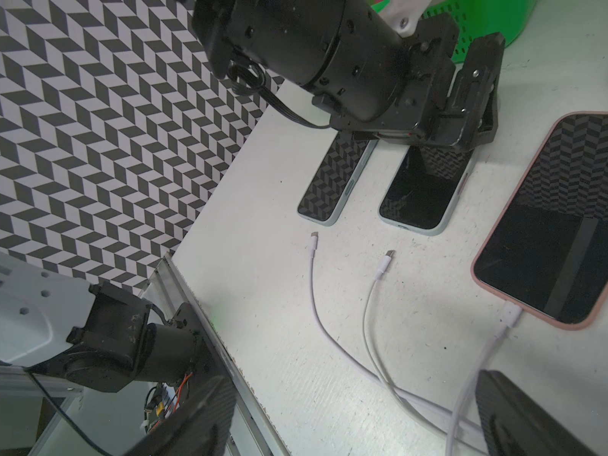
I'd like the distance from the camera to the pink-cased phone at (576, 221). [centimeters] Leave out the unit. 15.3
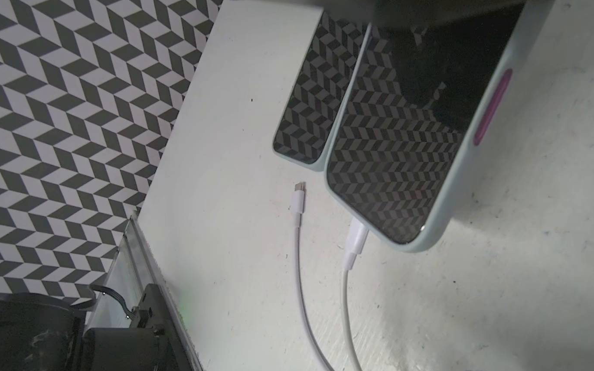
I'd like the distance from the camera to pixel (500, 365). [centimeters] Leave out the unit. 10.7
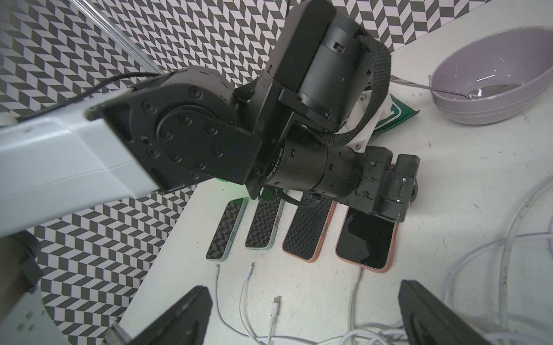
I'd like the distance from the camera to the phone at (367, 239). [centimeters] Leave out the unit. 24.6
